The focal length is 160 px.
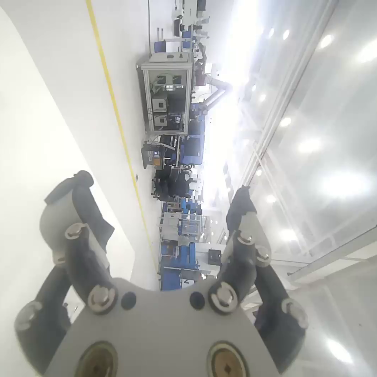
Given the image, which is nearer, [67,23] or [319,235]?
[67,23]

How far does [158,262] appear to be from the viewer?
677.7 cm

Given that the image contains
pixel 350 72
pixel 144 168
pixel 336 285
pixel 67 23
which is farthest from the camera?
pixel 336 285

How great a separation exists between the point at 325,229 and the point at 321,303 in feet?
8.313

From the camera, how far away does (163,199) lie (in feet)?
17.653

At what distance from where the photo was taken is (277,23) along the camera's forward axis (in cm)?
606.9

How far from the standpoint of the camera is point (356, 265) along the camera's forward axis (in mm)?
5108

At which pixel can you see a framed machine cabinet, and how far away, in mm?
(166, 96), 2996 mm

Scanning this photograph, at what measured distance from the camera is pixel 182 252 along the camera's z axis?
703.4 cm

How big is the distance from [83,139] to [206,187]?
7002mm

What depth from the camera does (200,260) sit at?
24.435 feet

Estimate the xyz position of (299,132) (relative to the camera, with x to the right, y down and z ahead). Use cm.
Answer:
(389.5, -201.9, 633.5)

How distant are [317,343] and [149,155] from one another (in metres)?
8.174

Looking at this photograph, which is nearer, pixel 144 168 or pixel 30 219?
pixel 30 219

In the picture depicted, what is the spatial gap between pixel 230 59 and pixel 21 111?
28.007ft

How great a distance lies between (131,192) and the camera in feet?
9.097

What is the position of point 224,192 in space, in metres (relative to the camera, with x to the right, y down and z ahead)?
(1.687, 0.191, 8.302)

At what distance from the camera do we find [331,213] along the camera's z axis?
5450 mm
